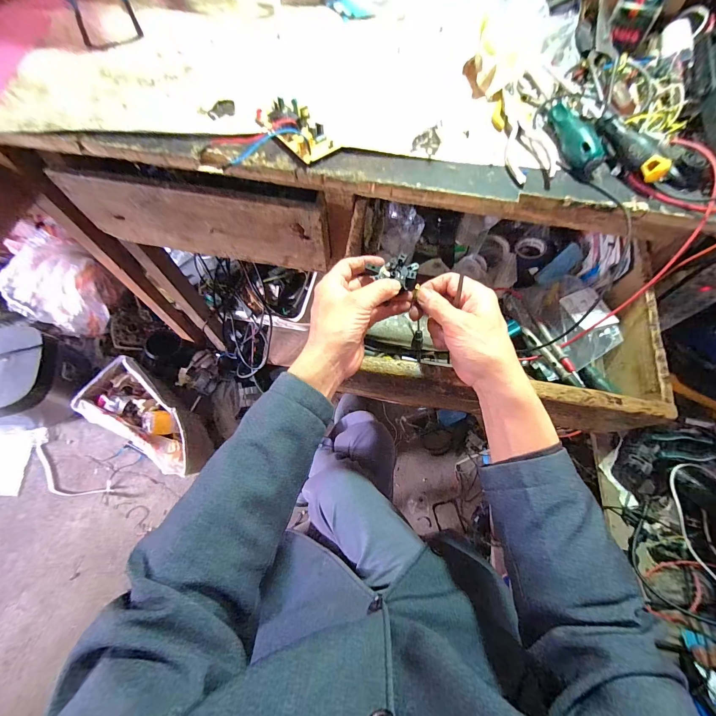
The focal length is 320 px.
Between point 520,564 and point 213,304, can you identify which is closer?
point 520,564

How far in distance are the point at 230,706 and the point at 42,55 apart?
74.8 centimetres

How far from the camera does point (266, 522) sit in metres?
0.278

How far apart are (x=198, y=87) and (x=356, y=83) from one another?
201 millimetres

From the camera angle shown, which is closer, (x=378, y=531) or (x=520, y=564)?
(x=520, y=564)

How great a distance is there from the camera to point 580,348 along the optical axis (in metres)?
0.425

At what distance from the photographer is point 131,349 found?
108.1cm

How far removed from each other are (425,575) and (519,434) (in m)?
0.233

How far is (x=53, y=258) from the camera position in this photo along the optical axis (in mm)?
935

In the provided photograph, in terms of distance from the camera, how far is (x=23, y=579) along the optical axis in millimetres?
853

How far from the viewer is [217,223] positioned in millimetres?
478

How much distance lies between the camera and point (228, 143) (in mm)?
368

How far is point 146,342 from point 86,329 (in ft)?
0.543

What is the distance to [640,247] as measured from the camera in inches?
16.56

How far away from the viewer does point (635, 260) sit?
42.1cm

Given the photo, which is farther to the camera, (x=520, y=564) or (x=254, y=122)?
(x=254, y=122)

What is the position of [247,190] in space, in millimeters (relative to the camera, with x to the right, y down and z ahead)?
(-175, -266, 508)

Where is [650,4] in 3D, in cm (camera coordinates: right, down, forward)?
(35.0, -42.4, 38.2)

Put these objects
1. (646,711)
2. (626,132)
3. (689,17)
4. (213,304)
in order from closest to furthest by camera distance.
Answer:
(646,711)
(626,132)
(689,17)
(213,304)

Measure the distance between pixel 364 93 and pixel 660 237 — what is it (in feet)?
1.381

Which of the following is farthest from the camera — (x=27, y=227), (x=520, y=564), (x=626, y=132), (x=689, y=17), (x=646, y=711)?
(x=27, y=227)

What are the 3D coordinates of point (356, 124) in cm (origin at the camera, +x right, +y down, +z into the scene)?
(-0.2, -27.3, 37.4)

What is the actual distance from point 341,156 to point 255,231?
7.35 inches
